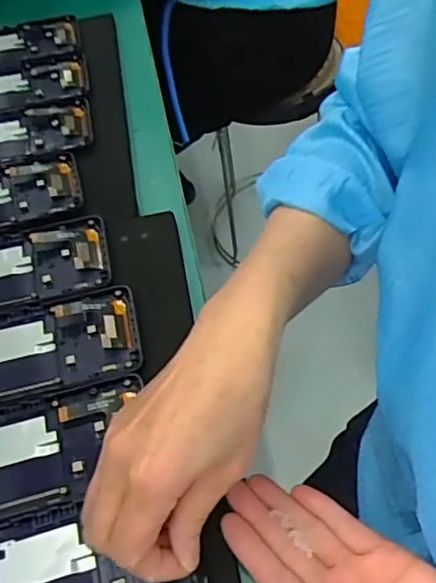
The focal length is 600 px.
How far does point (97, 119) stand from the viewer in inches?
23.82

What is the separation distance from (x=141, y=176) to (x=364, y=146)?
9.43 inches

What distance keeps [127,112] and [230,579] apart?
17.81 inches

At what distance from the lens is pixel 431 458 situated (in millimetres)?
296

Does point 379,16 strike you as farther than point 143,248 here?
No

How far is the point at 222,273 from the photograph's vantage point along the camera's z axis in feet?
4.480

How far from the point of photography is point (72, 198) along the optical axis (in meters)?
0.536

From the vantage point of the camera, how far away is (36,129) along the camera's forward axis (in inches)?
23.29

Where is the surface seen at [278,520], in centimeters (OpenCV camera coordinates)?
(3.6, 13.7, 34.7)

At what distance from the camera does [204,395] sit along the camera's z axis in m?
0.302

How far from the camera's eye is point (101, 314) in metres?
0.455

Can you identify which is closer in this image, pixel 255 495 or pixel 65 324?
pixel 255 495

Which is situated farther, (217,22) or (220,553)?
(217,22)

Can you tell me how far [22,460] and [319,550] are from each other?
0.200m

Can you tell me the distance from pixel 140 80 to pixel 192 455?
0.467m

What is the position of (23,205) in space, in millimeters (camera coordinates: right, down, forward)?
(-165, -72, 534)

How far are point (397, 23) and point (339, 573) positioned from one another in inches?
12.86

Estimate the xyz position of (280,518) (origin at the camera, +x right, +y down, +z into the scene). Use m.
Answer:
(0.037, 0.136, 0.347)

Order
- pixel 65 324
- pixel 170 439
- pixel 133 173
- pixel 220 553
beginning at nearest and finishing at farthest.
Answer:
pixel 170 439 < pixel 220 553 < pixel 65 324 < pixel 133 173

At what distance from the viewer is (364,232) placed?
39.1 centimetres

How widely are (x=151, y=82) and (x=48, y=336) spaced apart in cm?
32.0

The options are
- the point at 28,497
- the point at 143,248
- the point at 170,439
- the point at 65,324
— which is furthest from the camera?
the point at 143,248

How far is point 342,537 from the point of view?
0.334 m
